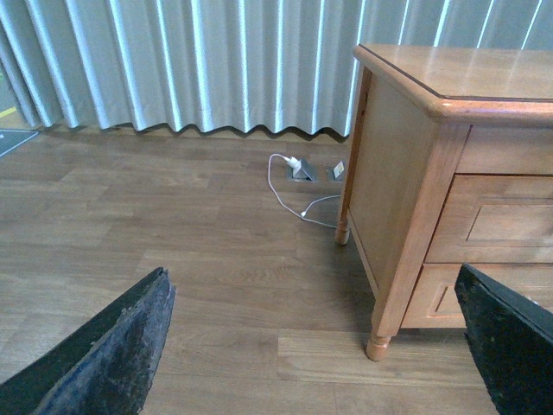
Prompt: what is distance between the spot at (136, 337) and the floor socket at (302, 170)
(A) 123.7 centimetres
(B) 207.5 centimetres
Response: A

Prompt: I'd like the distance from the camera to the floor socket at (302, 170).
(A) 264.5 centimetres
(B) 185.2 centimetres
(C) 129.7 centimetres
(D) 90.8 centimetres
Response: C

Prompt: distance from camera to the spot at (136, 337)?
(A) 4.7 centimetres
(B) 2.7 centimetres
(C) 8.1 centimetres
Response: C

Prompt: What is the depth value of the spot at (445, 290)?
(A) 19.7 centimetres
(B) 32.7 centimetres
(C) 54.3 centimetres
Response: C

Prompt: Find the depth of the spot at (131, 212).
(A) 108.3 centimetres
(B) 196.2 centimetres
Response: A

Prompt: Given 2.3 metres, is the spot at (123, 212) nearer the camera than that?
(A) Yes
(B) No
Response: A

